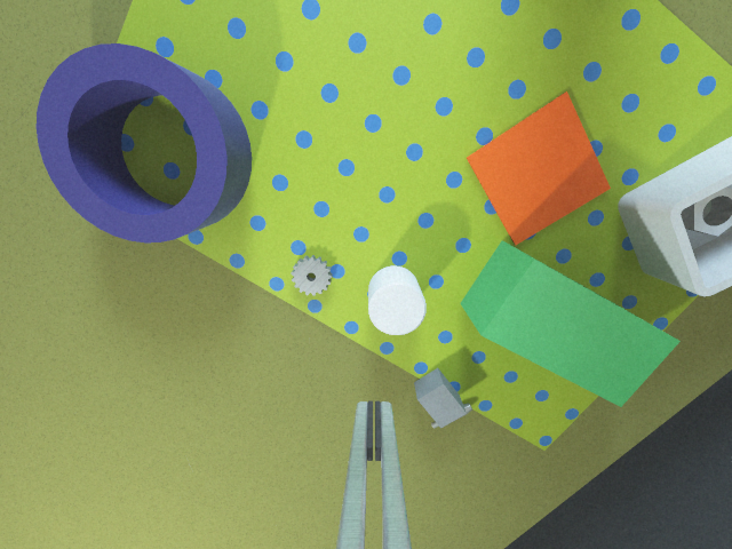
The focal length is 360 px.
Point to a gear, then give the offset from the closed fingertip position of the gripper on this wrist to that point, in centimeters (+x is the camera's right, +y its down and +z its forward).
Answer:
[308,281], offset (-4.9, -5.5, 11.7)

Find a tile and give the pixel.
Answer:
(539, 169)

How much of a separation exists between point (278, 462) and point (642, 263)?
36.1cm

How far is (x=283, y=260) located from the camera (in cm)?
28.2

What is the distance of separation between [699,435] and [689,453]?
30 millimetres

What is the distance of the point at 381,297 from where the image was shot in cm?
24.6

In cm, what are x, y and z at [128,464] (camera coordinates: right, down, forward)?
(-23.1, 18.5, 34.6)

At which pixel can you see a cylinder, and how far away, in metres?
(396, 301), 0.246 metres

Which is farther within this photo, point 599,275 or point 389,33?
point 599,275

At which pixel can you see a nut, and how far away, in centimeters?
(714,216), 26.0 centimeters

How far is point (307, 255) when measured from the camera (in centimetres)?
28.0

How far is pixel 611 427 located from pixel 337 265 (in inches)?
11.54

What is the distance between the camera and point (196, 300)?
0.294m

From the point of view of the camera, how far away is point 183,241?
0.278 metres

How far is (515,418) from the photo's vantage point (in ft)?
1.068

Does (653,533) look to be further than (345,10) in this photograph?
Yes

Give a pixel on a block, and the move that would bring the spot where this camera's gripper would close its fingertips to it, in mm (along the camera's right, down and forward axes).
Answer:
(439,398), offset (57, 41, 129)

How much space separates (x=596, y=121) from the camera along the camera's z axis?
25.0 centimetres

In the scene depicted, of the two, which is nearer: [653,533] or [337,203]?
[337,203]

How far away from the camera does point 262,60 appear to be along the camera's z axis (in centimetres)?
24.0

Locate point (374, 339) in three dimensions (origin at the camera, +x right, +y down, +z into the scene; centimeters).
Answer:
(0.7, 5.5, 30.2)

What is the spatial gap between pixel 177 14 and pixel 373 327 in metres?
0.259
